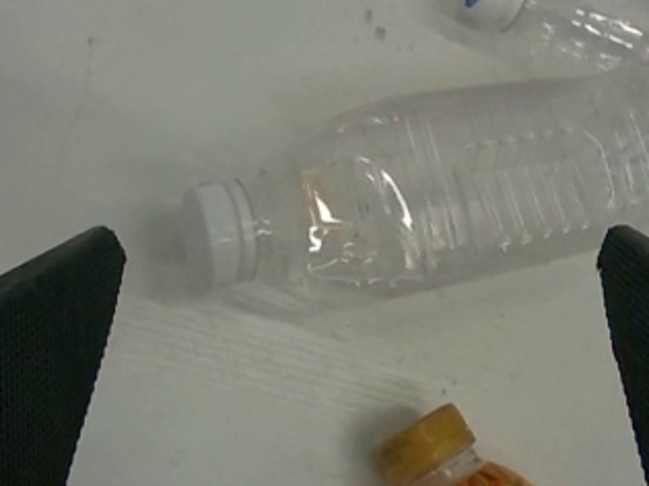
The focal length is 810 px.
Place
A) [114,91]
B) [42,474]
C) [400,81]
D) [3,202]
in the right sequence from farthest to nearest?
1. [400,81]
2. [114,91]
3. [3,202]
4. [42,474]

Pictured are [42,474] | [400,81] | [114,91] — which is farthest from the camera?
[400,81]

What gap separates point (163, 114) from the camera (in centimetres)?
35.9

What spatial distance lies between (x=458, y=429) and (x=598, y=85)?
16.6 cm

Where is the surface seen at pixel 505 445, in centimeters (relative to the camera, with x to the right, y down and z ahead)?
(8.6, 9.5, 38.4)

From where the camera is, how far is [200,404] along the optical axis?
341mm

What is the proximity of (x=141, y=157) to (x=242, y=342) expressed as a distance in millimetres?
90

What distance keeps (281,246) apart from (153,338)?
73 mm

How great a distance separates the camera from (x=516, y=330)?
399 millimetres

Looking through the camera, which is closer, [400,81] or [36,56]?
[36,56]

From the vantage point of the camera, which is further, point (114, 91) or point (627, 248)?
point (114, 91)

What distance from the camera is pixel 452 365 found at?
15.08 inches

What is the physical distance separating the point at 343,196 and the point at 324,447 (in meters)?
0.116

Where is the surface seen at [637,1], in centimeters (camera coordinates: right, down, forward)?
(16.3, -12.5, 39.5)

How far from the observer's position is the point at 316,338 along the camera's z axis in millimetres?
363

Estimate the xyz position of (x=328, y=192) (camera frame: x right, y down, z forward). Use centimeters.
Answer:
(0.2, -1.9, 30.2)

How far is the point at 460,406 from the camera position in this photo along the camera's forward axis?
38.1 centimetres

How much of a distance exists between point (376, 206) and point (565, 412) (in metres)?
0.168

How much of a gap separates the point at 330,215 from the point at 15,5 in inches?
6.65

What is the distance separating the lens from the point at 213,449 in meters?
0.339

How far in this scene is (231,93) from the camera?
37.2 cm

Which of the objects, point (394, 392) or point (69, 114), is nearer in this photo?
point (69, 114)

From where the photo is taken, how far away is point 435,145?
31.6 cm
